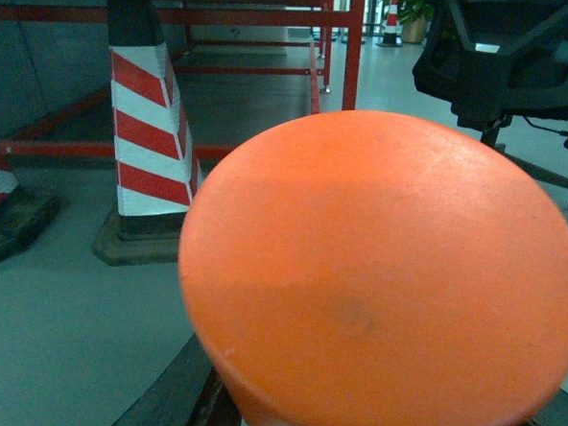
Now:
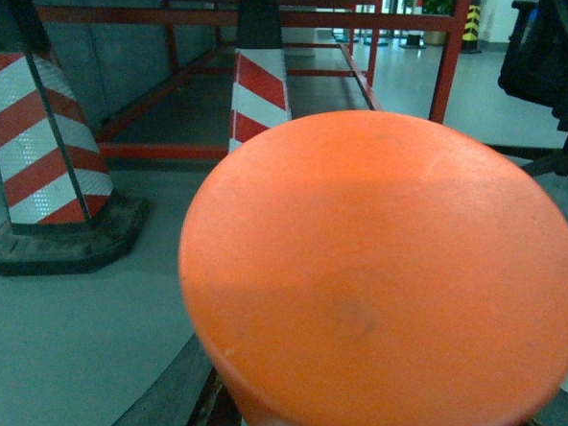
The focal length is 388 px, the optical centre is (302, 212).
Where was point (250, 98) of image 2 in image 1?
[127, 95]
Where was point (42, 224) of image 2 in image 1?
out of view
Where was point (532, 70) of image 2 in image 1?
[436, 66]
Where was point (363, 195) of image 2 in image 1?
moved
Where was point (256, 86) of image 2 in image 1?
[132, 84]
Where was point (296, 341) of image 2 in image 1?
moved
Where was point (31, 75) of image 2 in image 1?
out of view
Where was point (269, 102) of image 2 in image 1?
[147, 99]
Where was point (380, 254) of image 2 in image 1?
moved
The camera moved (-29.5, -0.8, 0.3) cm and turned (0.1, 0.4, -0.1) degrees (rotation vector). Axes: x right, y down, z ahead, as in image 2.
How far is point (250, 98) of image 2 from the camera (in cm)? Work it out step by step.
In image 1: (127, 95)
Lens distortion: small
With the camera's turn undone = (127, 95) rotated by (-0.1, -0.4, 0.1) degrees = (124, 95)
Shift in x = 124 - 250 = -126 px
Pixels from centre = 124 - 302 = -178 px
Depth = (focal length * move right - pixels from centre * move ahead) / shift = (388 * (-29.5) - (-178) * 0.3) / (-126) = (-11446 - (-53.4)) / (-126) = -11392.6 / (-126) = 90.4 cm
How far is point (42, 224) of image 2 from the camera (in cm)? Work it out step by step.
In image 1: out of view, so can't triangulate
Estimated depth ≈ 94.9 cm
